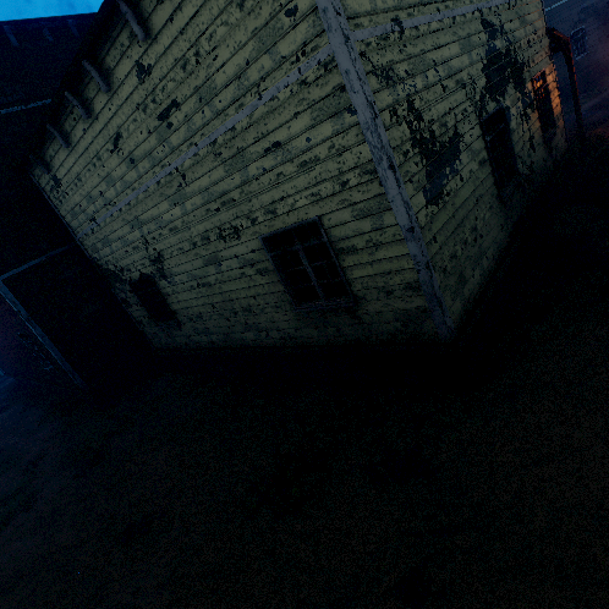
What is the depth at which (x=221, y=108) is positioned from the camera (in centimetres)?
584

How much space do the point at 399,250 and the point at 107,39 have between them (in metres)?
5.66

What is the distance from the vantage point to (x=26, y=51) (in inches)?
491

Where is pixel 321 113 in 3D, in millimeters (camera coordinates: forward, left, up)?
(4983, -204, 2340)

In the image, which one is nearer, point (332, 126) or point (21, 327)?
point (332, 126)

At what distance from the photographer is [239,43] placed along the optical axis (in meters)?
5.13

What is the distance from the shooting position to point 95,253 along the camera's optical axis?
1131 centimetres

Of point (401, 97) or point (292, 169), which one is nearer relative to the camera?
point (401, 97)

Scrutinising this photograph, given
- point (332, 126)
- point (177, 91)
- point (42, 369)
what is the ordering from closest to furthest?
point (332, 126) < point (177, 91) < point (42, 369)

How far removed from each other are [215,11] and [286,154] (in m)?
1.83

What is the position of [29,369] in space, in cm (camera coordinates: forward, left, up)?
(1701, 1203, -291)

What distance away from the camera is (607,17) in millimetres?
25512

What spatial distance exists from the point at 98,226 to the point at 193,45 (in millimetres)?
6226

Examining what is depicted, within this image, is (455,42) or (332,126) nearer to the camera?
(332,126)

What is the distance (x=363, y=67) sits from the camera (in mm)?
4616

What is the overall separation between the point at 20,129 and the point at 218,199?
30.6 feet

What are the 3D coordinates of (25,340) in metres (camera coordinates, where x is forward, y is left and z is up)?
(13.72, 9.83, -1.30)

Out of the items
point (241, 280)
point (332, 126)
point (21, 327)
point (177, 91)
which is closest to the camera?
point (332, 126)

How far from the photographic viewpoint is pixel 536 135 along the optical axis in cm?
956

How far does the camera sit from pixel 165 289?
9.99 meters

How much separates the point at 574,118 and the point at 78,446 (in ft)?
82.3

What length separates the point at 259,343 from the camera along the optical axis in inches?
344

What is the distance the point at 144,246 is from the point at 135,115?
3.15 metres
